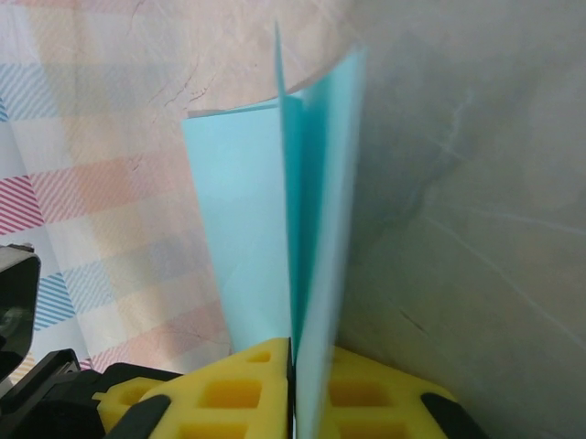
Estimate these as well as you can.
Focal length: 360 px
[request] Is it the case that the spot at pixel <106, 101> is closer to the camera than the spot at pixel <275, 326>?
[reply] no
[request] What's the camera-distance offset of the spot at pixel <26, 218> beyond the spot at pixel <421, 127>?
[reply] 52.8 cm
[request] Range to the spot at pixel <390, 263>?
[reply] 6.8 cm
[request] The spot at pixel <570, 403> is how far from the camera?
[reply] 5.1 cm
[request] So how far away from us is the spot at pixel <83, 271> in this picture?
[reply] 38.2 cm
[request] Measure how far the spot at pixel <390, 263> and the spot at pixel <26, 218> are from each other.
[reply] 68.4 cm
